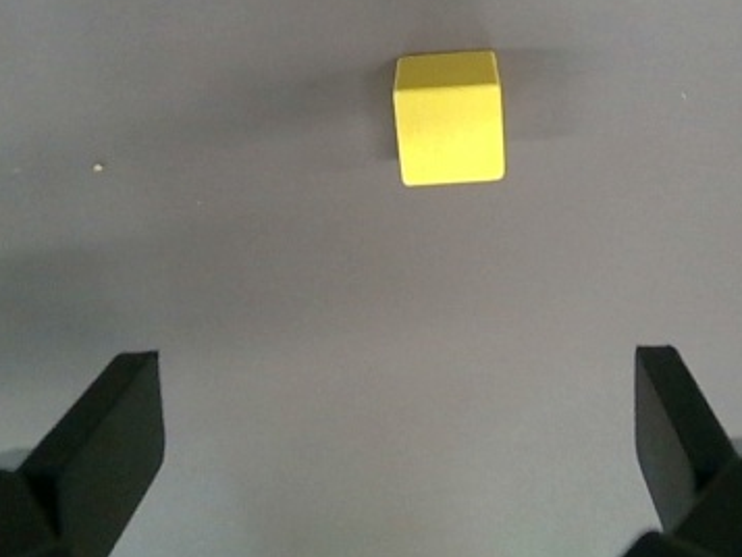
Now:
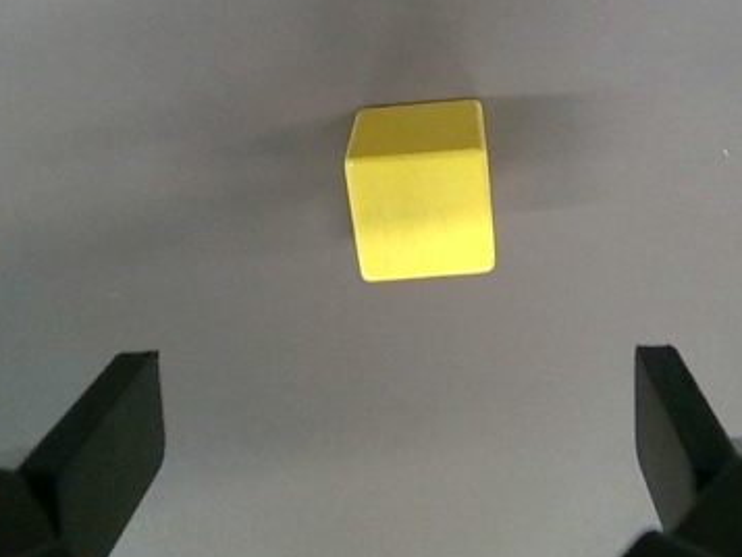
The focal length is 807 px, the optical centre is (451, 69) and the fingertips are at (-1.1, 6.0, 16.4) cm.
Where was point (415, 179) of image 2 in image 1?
[445, 107]
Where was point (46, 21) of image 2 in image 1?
out of view
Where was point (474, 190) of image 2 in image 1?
[490, 116]
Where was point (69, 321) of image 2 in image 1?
[163, 223]
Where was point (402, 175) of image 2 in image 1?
[435, 103]
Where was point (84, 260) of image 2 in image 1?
[177, 173]
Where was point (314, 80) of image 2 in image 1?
[365, 30]
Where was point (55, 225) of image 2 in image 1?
[155, 144]
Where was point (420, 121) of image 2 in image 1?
[449, 64]
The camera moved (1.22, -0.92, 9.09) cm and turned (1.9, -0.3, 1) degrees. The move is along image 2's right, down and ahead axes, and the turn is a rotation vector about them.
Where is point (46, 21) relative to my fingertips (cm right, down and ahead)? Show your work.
Match in image 1: out of view, so can't triangulate
Estimated depth ≈ 31.1 cm
Right of the camera = (x - centre x) * depth / focal length = (46 - 451) * 31.1 / 807 = -15.6 cm
Down from the camera = (y - centre y) * depth / focal length = (21 - 69) * 31.1 / 807 = -1.8 cm
Offset = (right, down, depth) - fingertips = (-15.6, -1.8, 31.1) - (-1.1, 6.0, 16.4) = (-14.5, -7.8, 14.7) cm
Would the fingertips close on that exact spot? no
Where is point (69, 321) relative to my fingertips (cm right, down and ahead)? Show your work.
Match in image 1: (163, 223)
Lens distortion: small
With the camera's turn undone = (163, 223) rotated by (-1.9, 0.3, -1) degrees = (169, 256)
Disparity in x = 169 - 69 = 100 px
Pixels from centre = 169 - 451 = -282 px
Depth = (focal length * move right - pixels from centre * move ahead) / disparity = (807 * 1.22 - (-282) * 9.09) / 100 = (984.54 - (-2563.38)) / 100 = 3547.92 / 100 = 35.5 cm
Right of the camera ≈ -16.9 cm
Down from the camera ≈ 11.1 cm
Offset = (right, down, depth) - fingertips = (-16.9, 11.1, 35.5) - (-1.1, 6.0, 16.4) = (-15.8, 5.1, 19.1) cm
Would the fingertips close on that exact spot? no
